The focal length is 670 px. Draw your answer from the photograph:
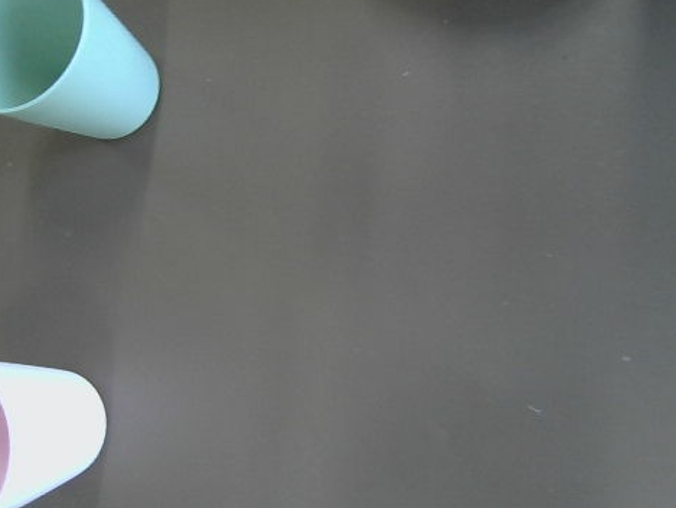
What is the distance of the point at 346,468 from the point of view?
325 millimetres

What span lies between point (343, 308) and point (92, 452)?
151 millimetres

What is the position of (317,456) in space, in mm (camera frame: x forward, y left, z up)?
(329, 10, -99)

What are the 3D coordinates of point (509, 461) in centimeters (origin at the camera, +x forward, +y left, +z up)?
(30.6, -7.9, -9.5)

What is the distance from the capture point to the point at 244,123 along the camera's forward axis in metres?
0.359

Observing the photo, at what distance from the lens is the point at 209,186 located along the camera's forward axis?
36.0 centimetres

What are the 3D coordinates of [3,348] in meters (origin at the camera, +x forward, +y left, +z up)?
(0.381, 0.189, -0.053)

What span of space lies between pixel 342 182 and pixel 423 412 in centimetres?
12.1

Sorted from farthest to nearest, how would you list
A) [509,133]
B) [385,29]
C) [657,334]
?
[385,29]
[509,133]
[657,334]

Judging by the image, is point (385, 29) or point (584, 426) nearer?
point (584, 426)

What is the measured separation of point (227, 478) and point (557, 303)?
0.184 metres

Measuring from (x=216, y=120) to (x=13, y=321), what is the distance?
6.40 inches

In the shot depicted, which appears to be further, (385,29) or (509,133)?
(385,29)

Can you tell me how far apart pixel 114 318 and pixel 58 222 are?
6.6 cm

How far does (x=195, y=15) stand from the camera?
1.228 feet

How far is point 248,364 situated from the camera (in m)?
0.343

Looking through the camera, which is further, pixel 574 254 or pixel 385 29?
pixel 385 29

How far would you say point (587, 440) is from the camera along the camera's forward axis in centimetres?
29.9

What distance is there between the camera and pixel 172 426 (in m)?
0.350

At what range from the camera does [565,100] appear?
31.8 cm

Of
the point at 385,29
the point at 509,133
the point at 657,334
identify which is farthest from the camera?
the point at 385,29

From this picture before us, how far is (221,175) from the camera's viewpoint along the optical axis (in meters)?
0.359

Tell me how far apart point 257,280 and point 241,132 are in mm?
81
